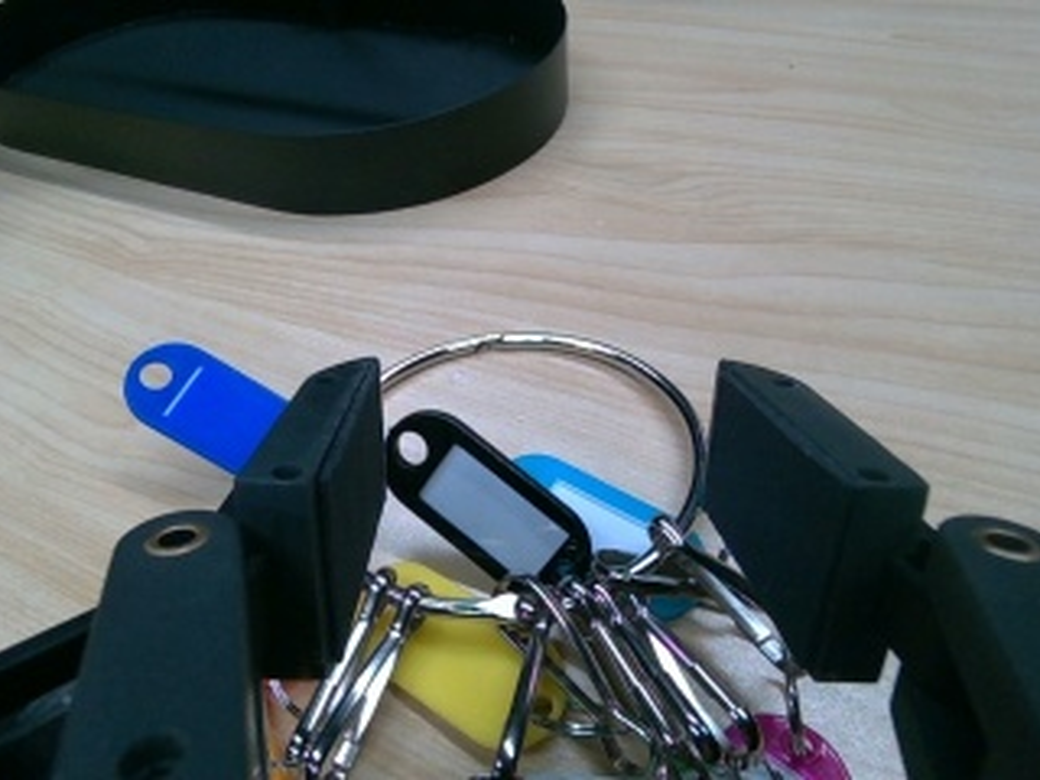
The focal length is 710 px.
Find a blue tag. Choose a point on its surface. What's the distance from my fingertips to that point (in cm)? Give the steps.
Where the fingertips would meet: at (544, 444), depth ≈ 11.2 cm
Blue tag: at (190, 398), depth ≈ 15.6 cm
Forward = object depth - fingertip depth = 15.6 - 11.2 = 4.4 cm
Right of the fingertips ≈ -7.5 cm
Down from the fingertips ≈ -0.7 cm
Distance = √(forward² + right² + down²) = √(4.4² + (-7.5)² + (-0.7)²) = 8.7 cm
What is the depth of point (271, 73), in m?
0.324
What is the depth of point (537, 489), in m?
0.134
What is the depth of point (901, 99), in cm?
25.9
